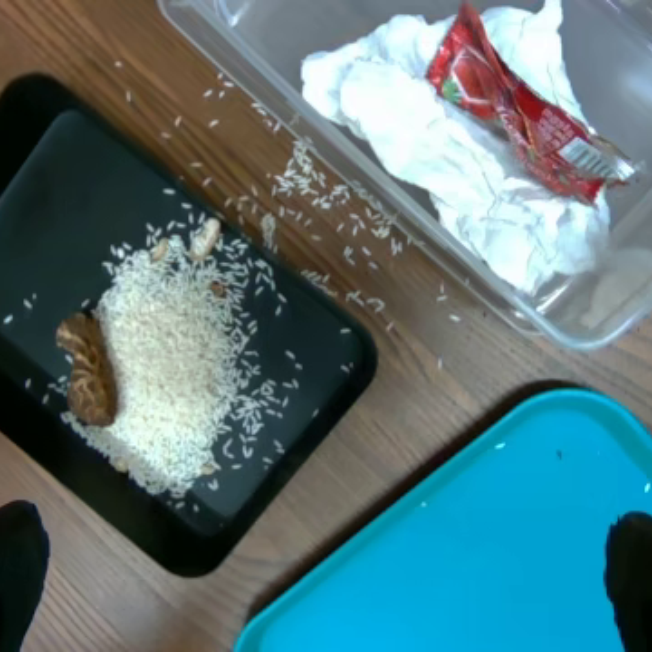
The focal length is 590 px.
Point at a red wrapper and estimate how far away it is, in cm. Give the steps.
Pixel: (571, 160)
Opposite edges: (444, 38), (601, 191)
Size in the image = sqrt((601 - 444)^2 + (191 - 38)^2) = 219 px
Physical size: about 11.8 cm
Depth = focal length * physical size / size in the image = 590 * 11.8 / 219 = 31.8 cm
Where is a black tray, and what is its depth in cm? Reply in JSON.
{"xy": [47, 196], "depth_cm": 37.5}
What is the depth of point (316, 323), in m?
0.366
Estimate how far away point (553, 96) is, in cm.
31.3
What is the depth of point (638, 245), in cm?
33.1
